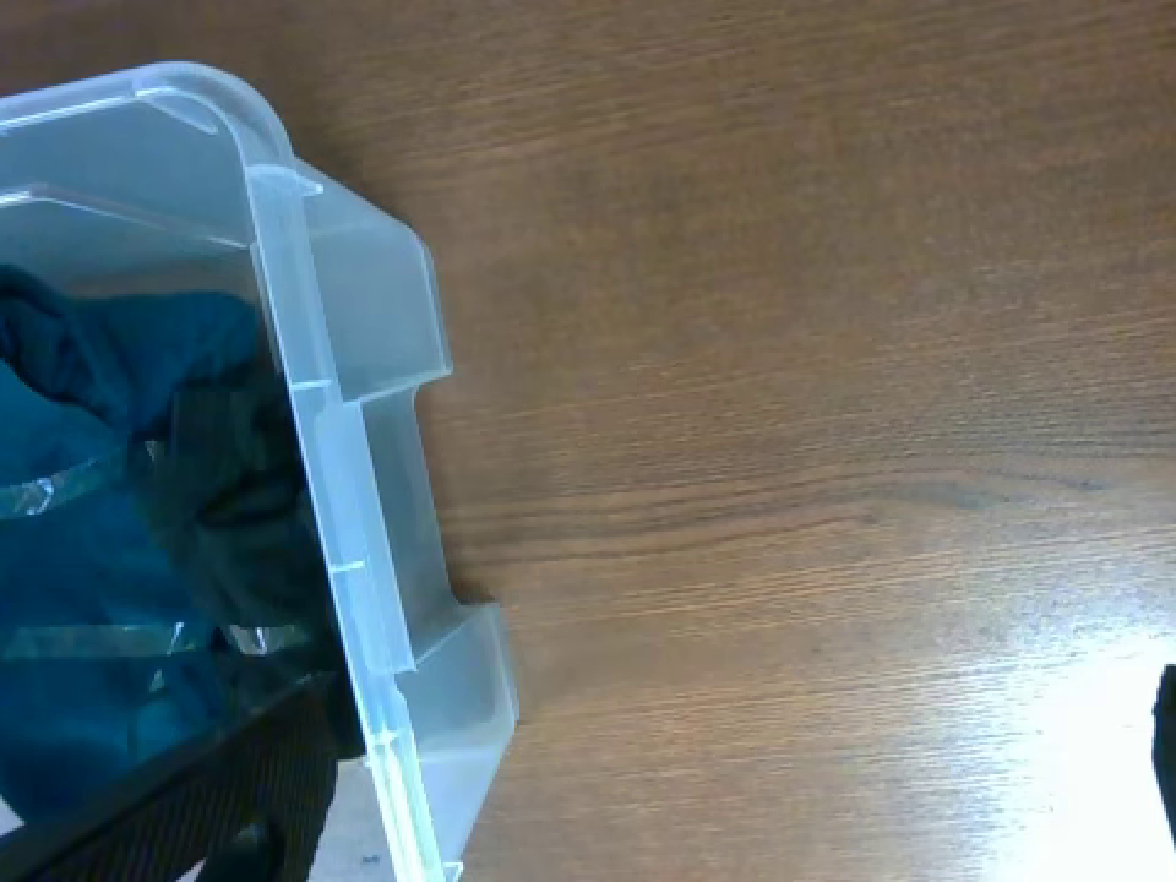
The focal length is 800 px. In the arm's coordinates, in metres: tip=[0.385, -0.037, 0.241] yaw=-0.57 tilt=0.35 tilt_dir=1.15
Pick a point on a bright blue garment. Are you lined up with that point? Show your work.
Bright blue garment: at (60, 368)
Going straight down, the gripper lands at: (742, 469)
Gap right in the image ≈ -0.235 m
Gap up in the image ≈ 0.042 m
Image right, in the arm's axes = (cos(yaw), sin(yaw)) = (cos(-0.57), sin(-0.57)) = (0.842, -0.540)
Image up, in the arm's axes = (-sin(yaw), cos(yaw)) = (0.540, 0.842)
Move = gap right × image right + gap up × image up = -0.235 × (0.842, -0.540) + 0.042 × (0.540, 0.842) = (-0.175, 0.162) m
Target = tip + move = (0.385, -0.037) + (-0.175, 0.162) = (0.210, 0.125) m
Distance to move = √((-0.175)² + 0.162²) = 0.238 m
Lined up (within 0.02 m)? 0.238 ≥ 0.02, so no
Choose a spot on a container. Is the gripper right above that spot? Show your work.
Container: at (123, 182)
Going straight down, the gripper lands at: (742, 469)
Gap right in the image ≈ -0.202 m
Gap up in the image ≈ 0.103 m
Image right, in the arm's axes = (cos(yaw), sin(yaw)) = (cos(-0.57), sin(-0.57)) = (0.842, -0.540)
Image up, in the arm's axes = (-sin(yaw), cos(yaw)) = (0.540, 0.842)
Move = gap right × image right + gap up × image up = -0.202 × (0.842, -0.540) + 0.103 × (0.540, 0.842) = (-0.114, 0.196) m
Target = tip + move = (0.385, -0.037) + (-0.114, 0.196) = (0.271, 0.159) m
Distance to move = √((-0.114)² + 0.196²) = 0.227 m
Lined up (within 0.02 m)? 0.227 ≥ 0.02, so no
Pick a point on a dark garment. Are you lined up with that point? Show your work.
Dark garment: at (221, 488)
Going straight down, the gripper lands at: (742, 469)
Gap right in the image ≈ -0.189 m
Gap up in the image ≈ -0.001 m
Image right, in the arm's axes = (cos(yaw), sin(yaw)) = (cos(-0.57), sin(-0.57)) = (0.842, -0.540)
Image up, in the arm's axes = (-sin(yaw), cos(yaw)) = (0.540, 0.842)
Move = gap right × image right + gap up × image up = -0.189 × (0.842, -0.540) + (-0.001) × (0.540, 0.842) = (-0.160, 0.101) m
Target = tip + move = (0.385, -0.037) + (-0.160, 0.101) = (0.225, 0.064) m
Distance to move = √((-0.160)² + 0.101²) = 0.189 m
Lined up (within 0.02 m)? 0.189 ≥ 0.02, so no
